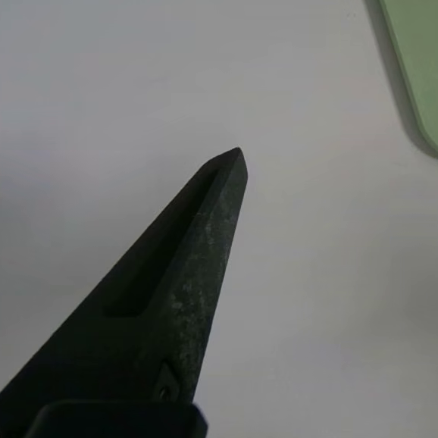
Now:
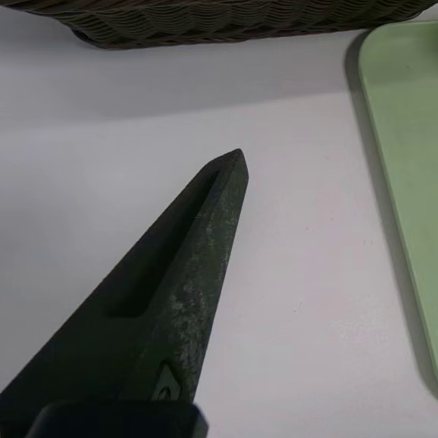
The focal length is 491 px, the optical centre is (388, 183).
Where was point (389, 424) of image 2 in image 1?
[380, 169]
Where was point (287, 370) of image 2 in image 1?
[285, 122]
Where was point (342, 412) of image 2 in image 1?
[337, 158]
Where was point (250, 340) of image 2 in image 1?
[249, 95]
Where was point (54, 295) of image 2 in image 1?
[57, 50]
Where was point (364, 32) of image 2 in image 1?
out of view
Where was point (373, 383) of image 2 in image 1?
[364, 135]
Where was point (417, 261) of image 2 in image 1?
[399, 32]
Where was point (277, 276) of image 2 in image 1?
[269, 41]
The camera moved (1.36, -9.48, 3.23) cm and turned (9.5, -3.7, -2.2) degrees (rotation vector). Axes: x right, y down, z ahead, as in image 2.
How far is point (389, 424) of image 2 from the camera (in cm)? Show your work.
In image 1: (380, 169)
Lens distortion: small
Corrected for the turn = (380, 169) rotated by (-9.5, 3.7, 2.2) degrees = (411, 251)
Parallax in y = 251 - 424 = -173 px
Pixels from centre = 251 - 183 = 68 px
Depth = (focal length * move down - pixels from centre * move ahead) / parallax = (491 * (-9.48) - 68 * 3.23) / (-173) = (-4654.68 - 219.64) / (-173) = -4874.32 / (-173) = 28.2 cm
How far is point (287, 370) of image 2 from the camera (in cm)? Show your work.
In image 1: (285, 122)
Lens distortion: small
Corrected for the turn = (285, 122) rotated by (-9.5, 3.7, 2.2) degrees = (319, 201)
Parallax in y = 201 - 370 = -169 px
Pixels from centre = 201 - 183 = 18 px
Depth = (focal length * move down - pixels from centre * move ahead) / parallax = (491 * (-9.48) - 18 * 3.23) / (-169) = (-4654.68 - 58.14) / (-169) = -4712.82 / (-169) = 27.9 cm
